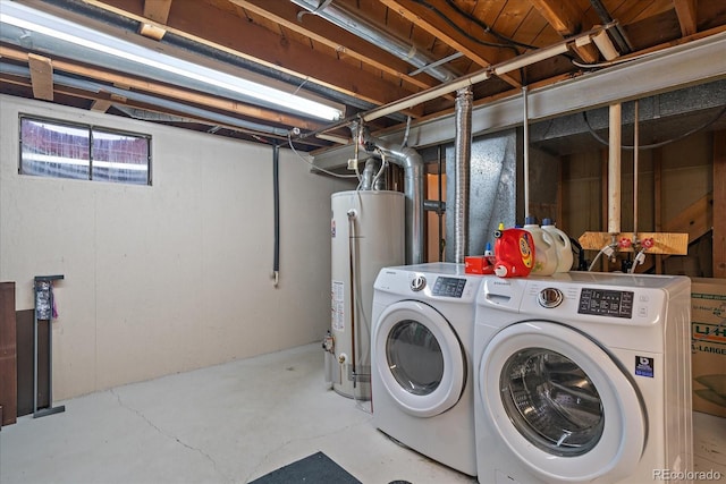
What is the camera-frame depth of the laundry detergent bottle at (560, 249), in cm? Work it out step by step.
Edges: (548, 218), (565, 272)
Physical size across the line of sight ≈ 30.2 cm
Size in the image = √((565 - 548)² + (272 - 218)²) = 57 px
Focal length ≈ 360 px
Distance from the camera = focal length × physical size / size in the image = 360 × 30.2 / 57 = 190.7 cm
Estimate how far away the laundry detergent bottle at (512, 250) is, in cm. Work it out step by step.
Edges: (514, 227), (514, 277)
Physical size across the line of sight ≈ 23.5 cm
Size in the image = 277 - 227 = 50 px
Distance from the camera = focal length × physical size / size in the image = 360 × 23.5 / 50 = 169.2 cm
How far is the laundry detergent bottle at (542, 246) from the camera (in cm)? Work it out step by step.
Edges: (531, 218), (541, 276)
Physical size across the line of sight ≈ 29.2 cm
Size in the image = √((541 - 531)² + (276 - 218)²) = 59 px
Distance from the camera = focal length × physical size / size in the image = 360 × 29.2 / 59 = 178.2 cm
